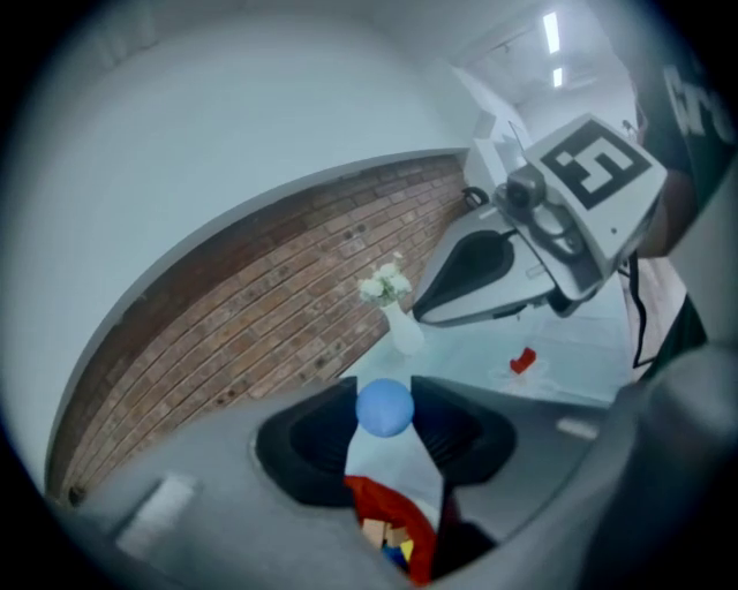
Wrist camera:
[request] Give me the depth of the blue block at <384, 409>. Give it in cm. Round it. Number only.
[reply] 8
[request] Give me the depth of the small red block at <524, 361>. Give it in cm. Round it. Number only.
[reply] 32
[request] Give me the depth of the spot at pixel <319, 289>. Give it in cm. Round it. Number only.
[reply] 64
[request] Give me the depth of the spot at pixel <246, 257>. Give it in cm. Round it. Number only.
[reply] 51
